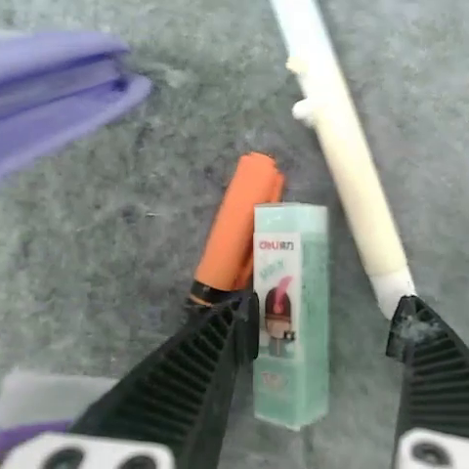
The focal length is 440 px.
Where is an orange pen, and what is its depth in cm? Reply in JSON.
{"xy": [235, 234], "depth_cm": 12.7}
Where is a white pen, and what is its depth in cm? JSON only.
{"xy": [349, 166], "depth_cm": 12.8}
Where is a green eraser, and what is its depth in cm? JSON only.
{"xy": [289, 313], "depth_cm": 12.2}
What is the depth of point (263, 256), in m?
0.127
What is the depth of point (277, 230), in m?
0.124
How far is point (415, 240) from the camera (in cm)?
13.4
